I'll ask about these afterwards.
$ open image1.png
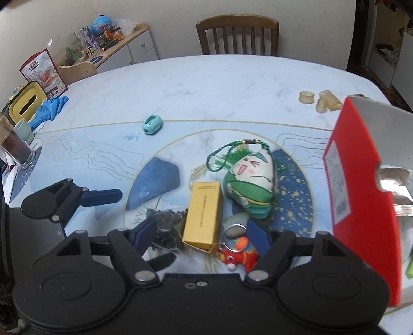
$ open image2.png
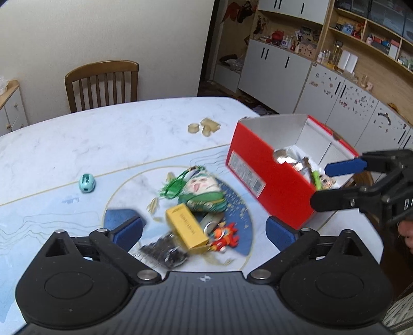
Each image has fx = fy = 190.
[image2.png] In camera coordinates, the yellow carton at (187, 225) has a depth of 26.3 cm.
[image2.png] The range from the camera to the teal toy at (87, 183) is 29.6 cm.
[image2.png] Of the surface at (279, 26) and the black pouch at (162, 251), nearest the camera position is the black pouch at (162, 251).
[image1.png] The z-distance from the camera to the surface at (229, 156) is 26.6 cm.
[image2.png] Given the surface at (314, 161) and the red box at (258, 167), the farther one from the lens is the surface at (314, 161).
